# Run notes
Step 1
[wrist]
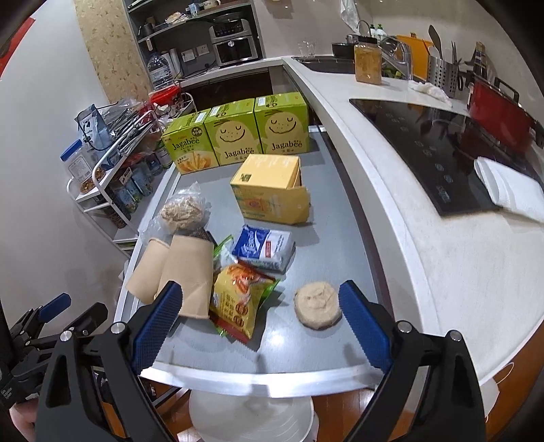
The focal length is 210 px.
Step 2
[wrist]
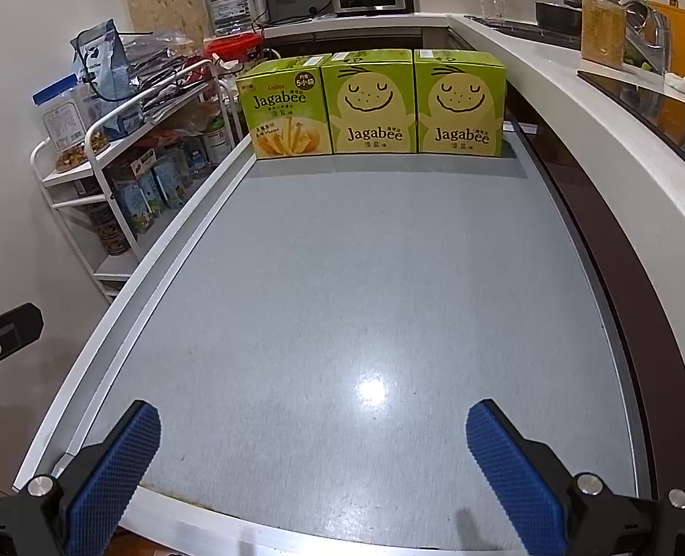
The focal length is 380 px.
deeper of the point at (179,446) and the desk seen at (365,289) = desk seen at (365,289)
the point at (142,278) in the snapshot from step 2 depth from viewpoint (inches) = 11.3
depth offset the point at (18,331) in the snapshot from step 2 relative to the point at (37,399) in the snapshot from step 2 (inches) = -16.9
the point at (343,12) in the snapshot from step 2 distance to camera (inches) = 44.2
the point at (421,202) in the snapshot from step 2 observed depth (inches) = 13.8
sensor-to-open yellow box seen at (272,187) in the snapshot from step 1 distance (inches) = 10.5
